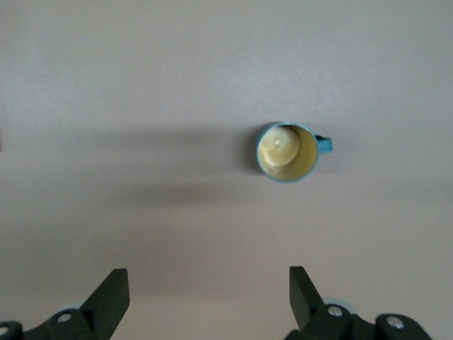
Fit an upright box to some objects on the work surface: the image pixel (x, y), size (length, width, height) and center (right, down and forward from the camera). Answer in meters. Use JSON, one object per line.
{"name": "blue mug", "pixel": [287, 151], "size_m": [0.099, 0.093, 0.064], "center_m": [0.093, -0.028, 0.424]}

